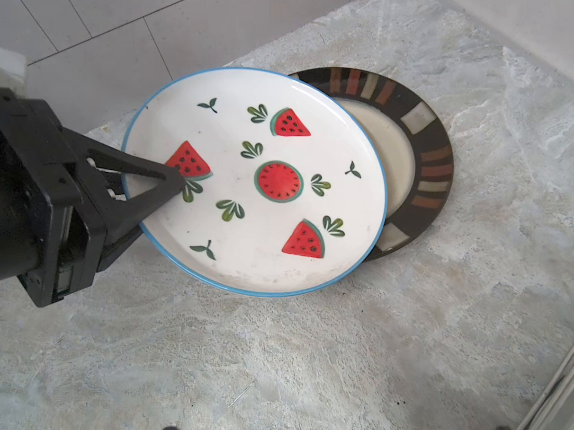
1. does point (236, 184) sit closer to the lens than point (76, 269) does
no
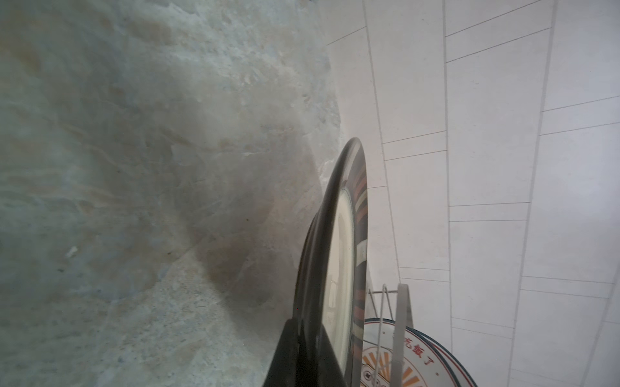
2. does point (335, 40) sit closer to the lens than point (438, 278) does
yes
